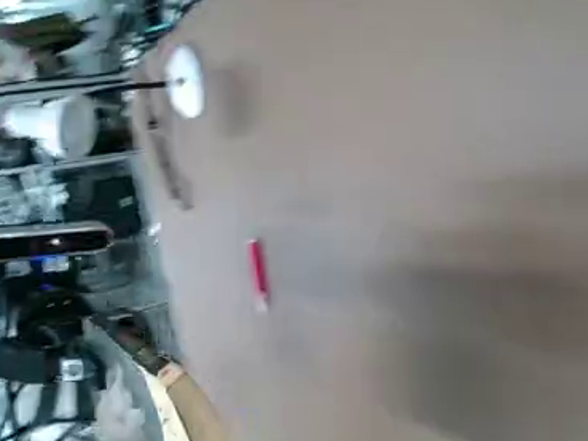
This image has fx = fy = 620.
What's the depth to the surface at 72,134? 103.2 centimetres
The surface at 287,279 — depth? 99.7 centimetres
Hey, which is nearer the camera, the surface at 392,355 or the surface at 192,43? the surface at 392,355
